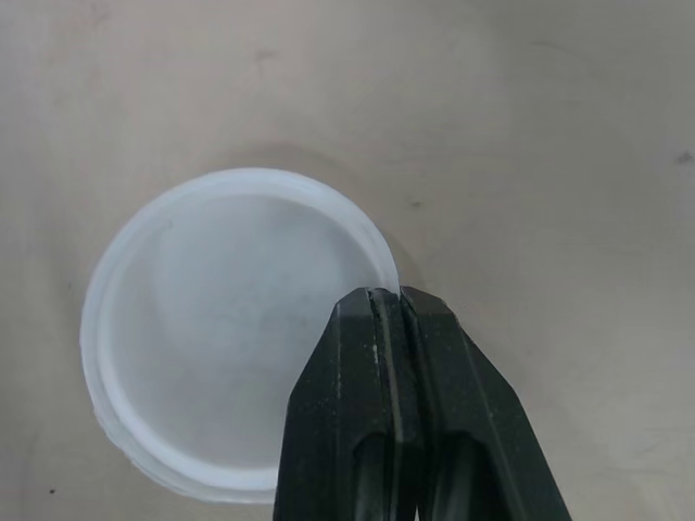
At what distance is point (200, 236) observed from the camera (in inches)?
3.95

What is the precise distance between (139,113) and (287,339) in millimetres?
72

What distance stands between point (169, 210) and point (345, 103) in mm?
51

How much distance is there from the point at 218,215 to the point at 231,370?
1.46 inches

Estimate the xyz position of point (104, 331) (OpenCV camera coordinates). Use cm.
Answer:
(-5.6, 1.6, 9.5)

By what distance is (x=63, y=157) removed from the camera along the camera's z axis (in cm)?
11.1

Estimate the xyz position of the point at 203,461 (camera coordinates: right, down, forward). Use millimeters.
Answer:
(-33, 45, 95)

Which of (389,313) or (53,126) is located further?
(53,126)

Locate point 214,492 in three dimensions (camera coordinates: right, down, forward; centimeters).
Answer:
(-3.0, 5.1, 9.2)

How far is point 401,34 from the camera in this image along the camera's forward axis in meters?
0.11

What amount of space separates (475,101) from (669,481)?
0.336 feet

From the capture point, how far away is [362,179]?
10.8 cm

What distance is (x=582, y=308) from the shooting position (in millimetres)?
102

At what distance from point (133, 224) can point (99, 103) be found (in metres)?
0.04

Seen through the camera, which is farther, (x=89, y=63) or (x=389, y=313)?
(x=89, y=63)

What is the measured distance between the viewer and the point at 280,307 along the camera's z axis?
102 mm

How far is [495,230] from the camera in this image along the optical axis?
0.10 metres

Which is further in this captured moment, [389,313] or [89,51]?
[89,51]

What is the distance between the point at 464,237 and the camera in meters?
0.10

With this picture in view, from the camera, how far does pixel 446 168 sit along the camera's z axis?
107 mm

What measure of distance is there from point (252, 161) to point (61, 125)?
5.3 centimetres
